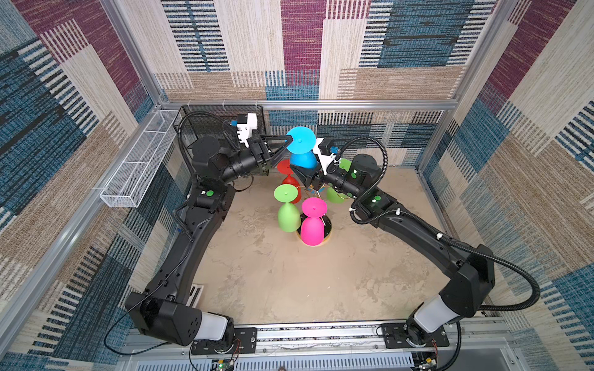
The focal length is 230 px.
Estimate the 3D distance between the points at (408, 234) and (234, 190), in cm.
40.3
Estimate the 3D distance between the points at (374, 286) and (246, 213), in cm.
60.6
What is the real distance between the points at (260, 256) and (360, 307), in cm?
41.1
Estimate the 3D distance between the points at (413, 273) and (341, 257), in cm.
27.0
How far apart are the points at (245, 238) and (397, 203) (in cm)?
65.7
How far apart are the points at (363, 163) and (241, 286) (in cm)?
63.8
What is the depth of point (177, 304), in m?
0.41
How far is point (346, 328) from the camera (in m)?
0.78
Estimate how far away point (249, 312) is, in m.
0.81
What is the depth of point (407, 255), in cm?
93.0
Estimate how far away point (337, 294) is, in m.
0.84
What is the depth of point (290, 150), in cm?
55.4
